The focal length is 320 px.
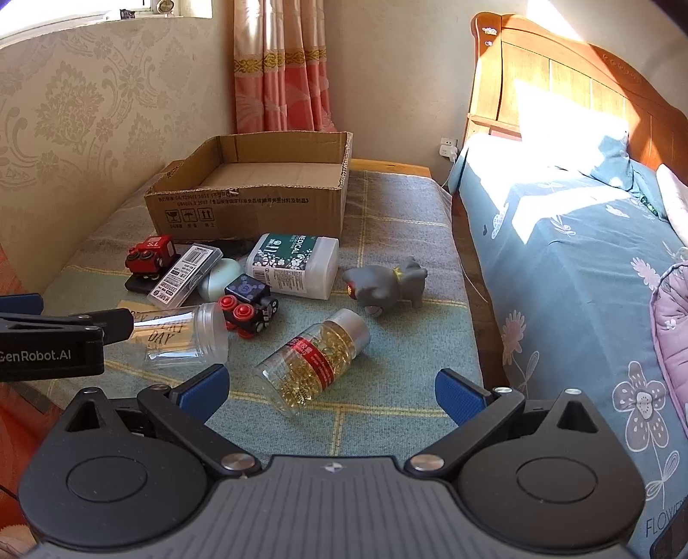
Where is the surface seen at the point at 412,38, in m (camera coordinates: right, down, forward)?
(0.360, -1.164, 1.071)

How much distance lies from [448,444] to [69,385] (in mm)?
345

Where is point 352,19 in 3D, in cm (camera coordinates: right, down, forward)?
(8.8, -123.2, 103.6)

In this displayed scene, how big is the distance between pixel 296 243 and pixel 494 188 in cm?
91.9

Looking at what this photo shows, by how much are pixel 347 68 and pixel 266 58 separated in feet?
2.00

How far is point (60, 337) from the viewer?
9.9cm

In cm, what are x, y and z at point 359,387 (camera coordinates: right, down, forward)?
(2.2, 7.6, 25.5)

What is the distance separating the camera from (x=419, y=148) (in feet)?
4.81

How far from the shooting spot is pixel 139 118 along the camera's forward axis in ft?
1.59

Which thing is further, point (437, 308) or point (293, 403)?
point (437, 308)

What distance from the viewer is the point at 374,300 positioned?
28.1cm

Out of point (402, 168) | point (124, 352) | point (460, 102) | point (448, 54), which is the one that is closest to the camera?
point (124, 352)

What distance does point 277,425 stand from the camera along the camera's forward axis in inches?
9.03

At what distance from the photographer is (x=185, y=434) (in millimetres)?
64

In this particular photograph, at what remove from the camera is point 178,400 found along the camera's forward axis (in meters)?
0.09

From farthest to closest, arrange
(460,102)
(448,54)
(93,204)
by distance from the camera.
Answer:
1. (460,102)
2. (448,54)
3. (93,204)

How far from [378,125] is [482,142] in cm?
52.6

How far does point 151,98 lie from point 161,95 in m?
0.04

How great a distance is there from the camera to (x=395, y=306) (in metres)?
0.32

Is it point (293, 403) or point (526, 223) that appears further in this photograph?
point (526, 223)

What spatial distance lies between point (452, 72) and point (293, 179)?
1247 millimetres

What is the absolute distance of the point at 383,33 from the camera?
3.526 feet

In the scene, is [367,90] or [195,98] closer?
[195,98]
